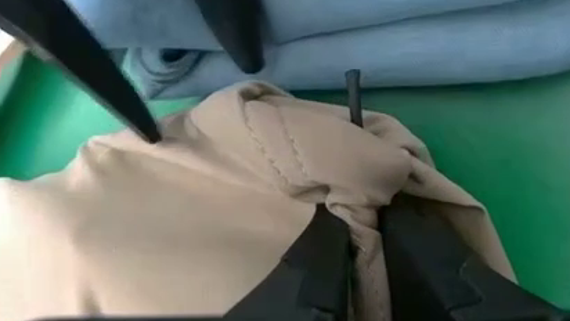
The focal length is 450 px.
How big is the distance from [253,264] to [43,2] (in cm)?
8.3

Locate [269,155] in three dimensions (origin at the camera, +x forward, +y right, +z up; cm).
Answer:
(12.0, -0.4, 0.1)

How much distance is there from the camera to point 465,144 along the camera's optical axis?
0.15 metres

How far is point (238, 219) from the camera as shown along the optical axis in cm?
13.1

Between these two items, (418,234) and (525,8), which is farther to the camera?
(525,8)

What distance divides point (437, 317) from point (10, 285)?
0.533ft

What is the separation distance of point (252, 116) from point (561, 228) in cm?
10.4

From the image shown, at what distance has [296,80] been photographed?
0.15m

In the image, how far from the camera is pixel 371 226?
0.322 feet

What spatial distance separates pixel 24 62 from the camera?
23.7 cm

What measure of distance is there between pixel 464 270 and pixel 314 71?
92 millimetres

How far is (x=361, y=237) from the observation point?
0.10 m

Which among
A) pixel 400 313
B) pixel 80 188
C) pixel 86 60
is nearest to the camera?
pixel 400 313

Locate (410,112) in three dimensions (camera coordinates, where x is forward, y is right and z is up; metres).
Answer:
(0.157, 0.045, 0.017)

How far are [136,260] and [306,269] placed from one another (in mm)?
87

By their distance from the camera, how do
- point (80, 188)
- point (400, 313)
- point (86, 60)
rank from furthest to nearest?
point (80, 188) → point (86, 60) → point (400, 313)

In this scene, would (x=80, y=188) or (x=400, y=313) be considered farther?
(x=80, y=188)

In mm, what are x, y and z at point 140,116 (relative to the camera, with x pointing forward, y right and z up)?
(132, -42, 13)

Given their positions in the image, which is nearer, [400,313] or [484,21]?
[400,313]

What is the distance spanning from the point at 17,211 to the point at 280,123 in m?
0.11

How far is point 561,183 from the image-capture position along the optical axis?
13.8 cm

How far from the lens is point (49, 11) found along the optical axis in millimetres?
106

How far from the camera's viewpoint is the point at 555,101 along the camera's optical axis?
0.456 ft
